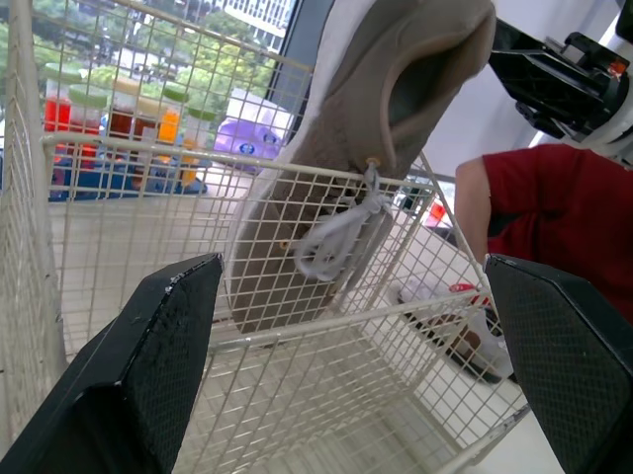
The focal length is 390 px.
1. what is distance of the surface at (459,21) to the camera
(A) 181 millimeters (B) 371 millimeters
(A) 181 millimeters
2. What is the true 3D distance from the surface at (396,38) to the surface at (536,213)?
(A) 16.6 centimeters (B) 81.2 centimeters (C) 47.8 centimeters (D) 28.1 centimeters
(B) 81.2 centimeters
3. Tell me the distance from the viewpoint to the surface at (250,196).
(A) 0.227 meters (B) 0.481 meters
(A) 0.227 meters
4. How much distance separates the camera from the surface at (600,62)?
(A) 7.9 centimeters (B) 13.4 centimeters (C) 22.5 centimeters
(C) 22.5 centimeters
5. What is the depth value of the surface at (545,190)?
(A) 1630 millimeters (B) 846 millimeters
(B) 846 millimeters
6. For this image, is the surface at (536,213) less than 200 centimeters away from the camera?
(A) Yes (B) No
(A) Yes
